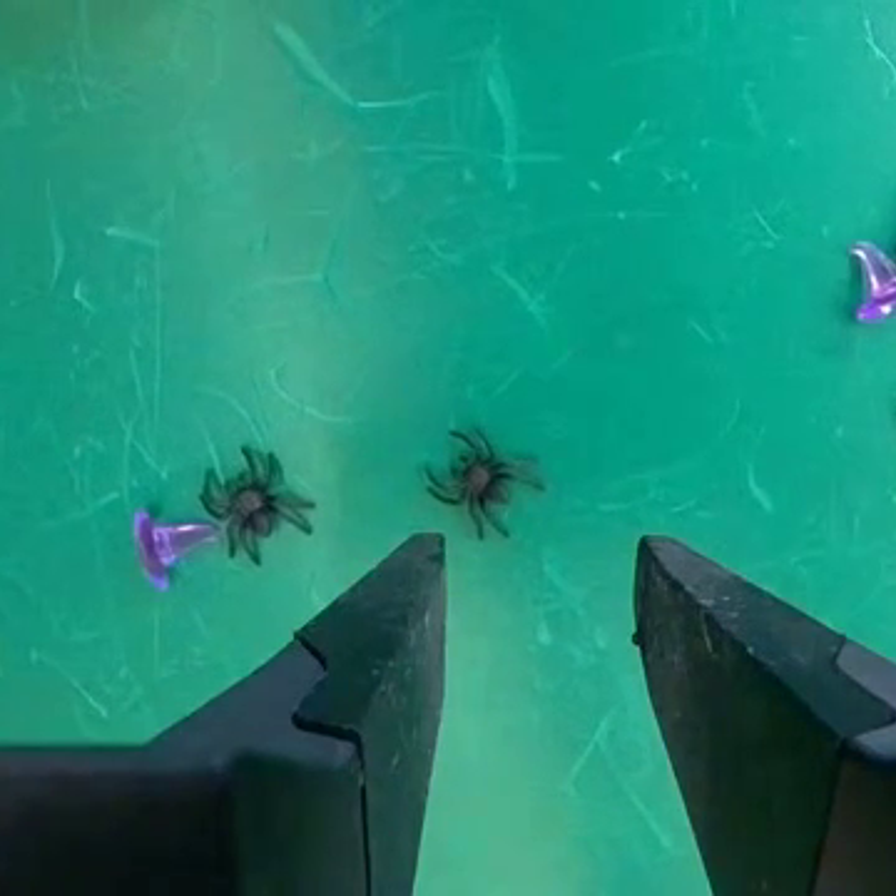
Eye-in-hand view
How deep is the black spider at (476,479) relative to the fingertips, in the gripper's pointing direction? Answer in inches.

5.0 in

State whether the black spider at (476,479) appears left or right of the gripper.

left

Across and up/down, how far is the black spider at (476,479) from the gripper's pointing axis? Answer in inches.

0.5 in to the left, 1.5 in down

